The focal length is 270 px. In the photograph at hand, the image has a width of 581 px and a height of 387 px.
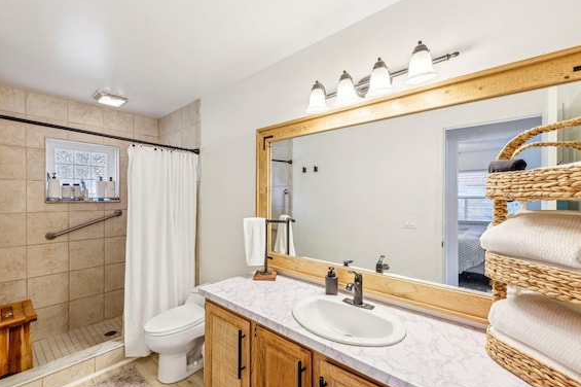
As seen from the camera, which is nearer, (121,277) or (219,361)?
(219,361)

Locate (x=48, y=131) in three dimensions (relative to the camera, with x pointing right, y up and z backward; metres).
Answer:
(-2.38, 0.61, -2.53)

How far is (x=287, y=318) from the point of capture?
124 cm

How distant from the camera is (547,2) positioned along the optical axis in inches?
42.8

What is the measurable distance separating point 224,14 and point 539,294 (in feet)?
6.20

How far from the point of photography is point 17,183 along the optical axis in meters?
2.34

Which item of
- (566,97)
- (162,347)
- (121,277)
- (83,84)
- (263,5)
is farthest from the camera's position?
(121,277)

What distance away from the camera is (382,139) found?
1.52 m

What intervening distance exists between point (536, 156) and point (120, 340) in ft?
10.0

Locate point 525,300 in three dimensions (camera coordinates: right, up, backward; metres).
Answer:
(0.74, -0.34, -0.89)

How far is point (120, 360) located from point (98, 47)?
2424 mm

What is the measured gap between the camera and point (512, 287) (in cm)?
100

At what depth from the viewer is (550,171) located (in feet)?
2.62

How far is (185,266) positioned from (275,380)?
1638 millimetres

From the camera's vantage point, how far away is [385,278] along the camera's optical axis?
144 centimetres

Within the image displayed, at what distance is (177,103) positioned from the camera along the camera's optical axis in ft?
9.35

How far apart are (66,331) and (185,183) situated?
1.95m

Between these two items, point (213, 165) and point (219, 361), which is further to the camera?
point (213, 165)

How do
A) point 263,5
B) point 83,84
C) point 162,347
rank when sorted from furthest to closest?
point 83,84, point 162,347, point 263,5

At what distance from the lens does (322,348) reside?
103cm

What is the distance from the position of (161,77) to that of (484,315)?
2.64 m

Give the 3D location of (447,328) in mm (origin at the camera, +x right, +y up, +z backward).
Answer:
(660, -573, -1167)

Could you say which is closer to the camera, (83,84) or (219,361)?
(219,361)
